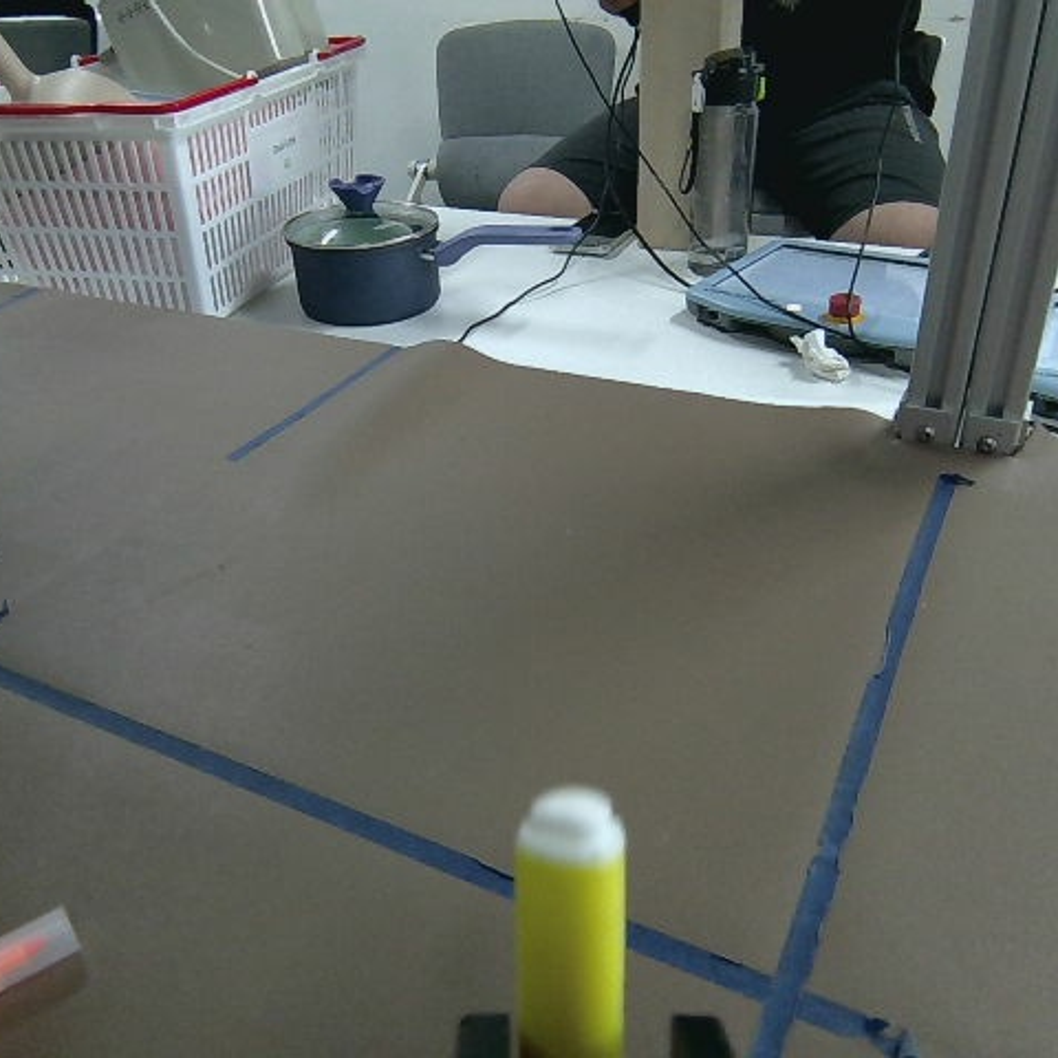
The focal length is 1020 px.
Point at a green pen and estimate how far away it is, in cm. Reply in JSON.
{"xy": [571, 948], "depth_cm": 13.5}
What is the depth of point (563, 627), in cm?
48.0
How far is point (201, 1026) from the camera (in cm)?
31.9
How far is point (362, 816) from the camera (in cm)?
39.0
